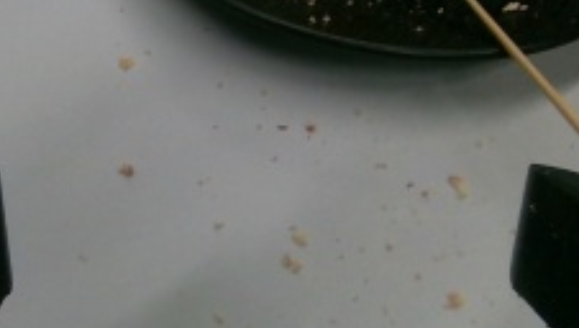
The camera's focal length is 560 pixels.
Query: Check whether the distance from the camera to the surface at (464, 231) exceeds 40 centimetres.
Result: No
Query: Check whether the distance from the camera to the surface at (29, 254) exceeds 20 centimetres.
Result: No
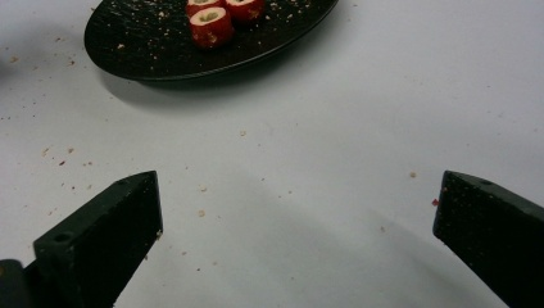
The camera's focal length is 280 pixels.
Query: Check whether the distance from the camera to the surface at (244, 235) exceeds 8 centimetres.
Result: Yes
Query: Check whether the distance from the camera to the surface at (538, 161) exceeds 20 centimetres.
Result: No
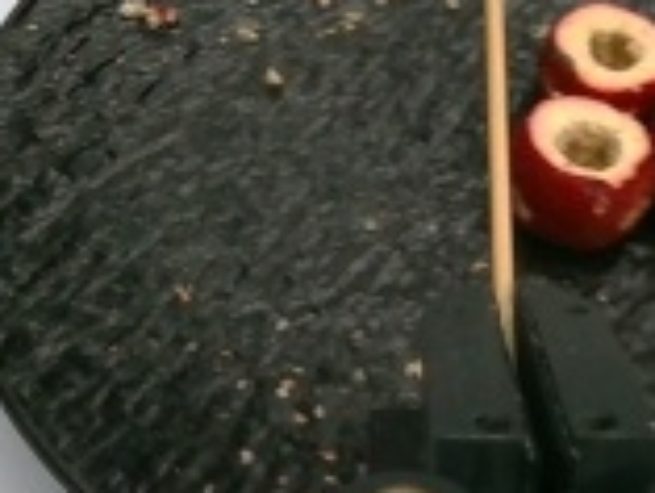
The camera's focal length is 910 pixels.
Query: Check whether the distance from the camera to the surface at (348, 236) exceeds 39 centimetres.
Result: No
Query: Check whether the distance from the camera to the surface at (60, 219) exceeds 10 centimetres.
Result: Yes
